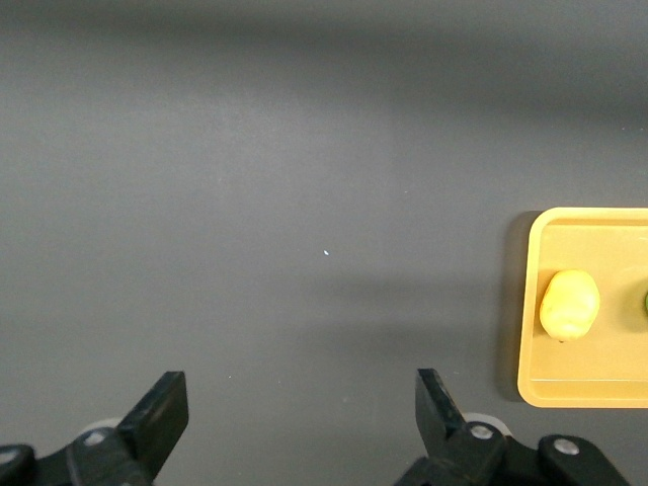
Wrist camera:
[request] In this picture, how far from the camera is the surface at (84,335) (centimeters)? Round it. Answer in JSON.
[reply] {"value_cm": 52}
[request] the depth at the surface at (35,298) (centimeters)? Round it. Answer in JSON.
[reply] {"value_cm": 51}
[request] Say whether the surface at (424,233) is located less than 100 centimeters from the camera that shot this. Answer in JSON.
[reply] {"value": true}
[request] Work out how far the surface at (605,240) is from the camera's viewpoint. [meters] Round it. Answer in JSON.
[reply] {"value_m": 0.51}
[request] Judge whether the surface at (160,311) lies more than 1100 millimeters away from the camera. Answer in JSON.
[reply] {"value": false}
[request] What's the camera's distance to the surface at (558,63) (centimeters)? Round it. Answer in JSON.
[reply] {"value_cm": 49}
